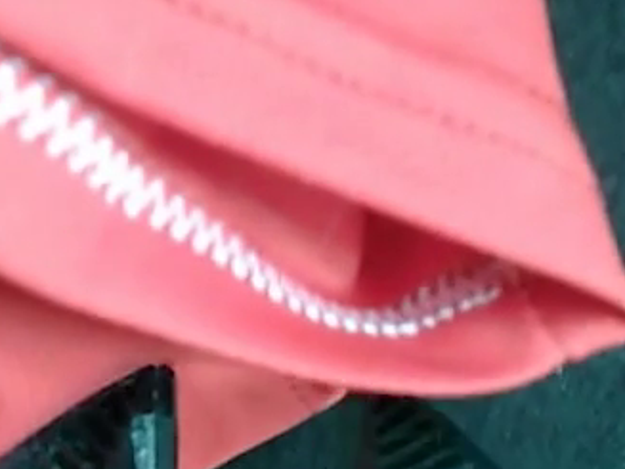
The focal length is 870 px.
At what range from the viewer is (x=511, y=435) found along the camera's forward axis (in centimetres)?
15.3

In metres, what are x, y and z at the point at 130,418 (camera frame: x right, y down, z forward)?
(-0.024, 0.025, 0.114)

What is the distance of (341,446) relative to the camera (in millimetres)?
150

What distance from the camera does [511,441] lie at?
153mm

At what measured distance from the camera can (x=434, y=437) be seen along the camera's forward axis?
0.365 feet

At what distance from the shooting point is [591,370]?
0.152 meters

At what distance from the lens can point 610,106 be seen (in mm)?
142

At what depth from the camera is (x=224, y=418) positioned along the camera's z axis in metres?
0.130

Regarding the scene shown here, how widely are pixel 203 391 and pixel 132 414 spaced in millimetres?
16

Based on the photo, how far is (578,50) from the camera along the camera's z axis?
0.139 meters

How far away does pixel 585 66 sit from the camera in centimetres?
14.0

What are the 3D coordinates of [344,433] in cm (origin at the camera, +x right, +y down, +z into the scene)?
(0.5, 3.4, 15.0)

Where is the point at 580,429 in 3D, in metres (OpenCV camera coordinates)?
(0.045, 0.033, 0.154)
